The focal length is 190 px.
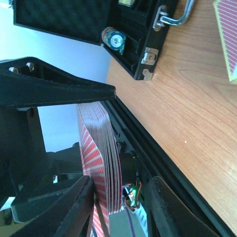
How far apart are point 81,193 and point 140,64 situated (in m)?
0.278

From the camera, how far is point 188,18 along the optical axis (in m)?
0.264

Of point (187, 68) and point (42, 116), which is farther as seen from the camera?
point (42, 116)

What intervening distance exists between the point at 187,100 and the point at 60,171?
7.41 inches

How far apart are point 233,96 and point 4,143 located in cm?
21.7

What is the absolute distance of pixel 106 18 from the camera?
0.448 meters

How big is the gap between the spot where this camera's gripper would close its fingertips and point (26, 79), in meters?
0.078

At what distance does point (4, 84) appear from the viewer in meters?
0.105

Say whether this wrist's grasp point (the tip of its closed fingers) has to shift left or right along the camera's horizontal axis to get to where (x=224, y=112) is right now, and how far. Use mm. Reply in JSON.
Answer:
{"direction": "right", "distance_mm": 116}

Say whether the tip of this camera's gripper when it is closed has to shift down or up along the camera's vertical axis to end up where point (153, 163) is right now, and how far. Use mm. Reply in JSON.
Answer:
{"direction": "down", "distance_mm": 45}

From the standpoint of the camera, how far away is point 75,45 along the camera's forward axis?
0.516 metres

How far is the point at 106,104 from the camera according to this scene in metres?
0.559

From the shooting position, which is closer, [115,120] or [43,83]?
[43,83]

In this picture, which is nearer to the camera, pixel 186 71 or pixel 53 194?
pixel 53 194

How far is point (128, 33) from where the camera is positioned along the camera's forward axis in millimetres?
397

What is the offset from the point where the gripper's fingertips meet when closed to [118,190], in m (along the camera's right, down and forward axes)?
(-0.002, 0.007, 0.013)

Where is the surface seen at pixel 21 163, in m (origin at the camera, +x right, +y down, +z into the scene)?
(-0.077, 0.036, 0.153)

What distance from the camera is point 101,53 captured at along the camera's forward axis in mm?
545

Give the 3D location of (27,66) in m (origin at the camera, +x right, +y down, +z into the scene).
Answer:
(-0.062, -0.035, 0.133)

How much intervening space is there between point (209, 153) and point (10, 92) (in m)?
0.217

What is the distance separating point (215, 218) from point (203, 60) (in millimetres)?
192

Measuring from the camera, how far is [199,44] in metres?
0.247

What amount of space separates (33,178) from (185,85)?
21.9 centimetres

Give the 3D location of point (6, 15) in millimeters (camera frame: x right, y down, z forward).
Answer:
(-256, -235, 438)

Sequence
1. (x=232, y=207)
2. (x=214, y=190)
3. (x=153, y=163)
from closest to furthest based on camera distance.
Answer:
(x=232, y=207) → (x=214, y=190) → (x=153, y=163)

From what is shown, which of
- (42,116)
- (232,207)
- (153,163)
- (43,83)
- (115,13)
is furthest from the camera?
(42,116)

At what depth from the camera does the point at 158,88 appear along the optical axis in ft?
1.069
